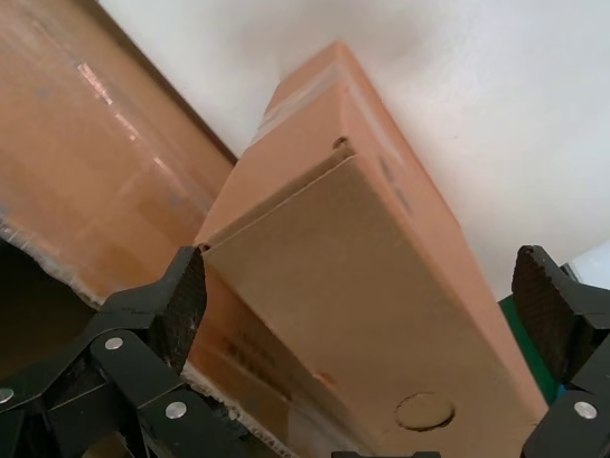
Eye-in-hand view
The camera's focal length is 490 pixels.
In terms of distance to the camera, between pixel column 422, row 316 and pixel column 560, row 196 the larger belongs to pixel column 560, row 196.
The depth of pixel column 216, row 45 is 12.2 in.
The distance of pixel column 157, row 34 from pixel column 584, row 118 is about 11.6 in.
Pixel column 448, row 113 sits 13.2 in from the camera.
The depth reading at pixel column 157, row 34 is 12.0 in.
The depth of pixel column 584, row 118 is 13.3 in.
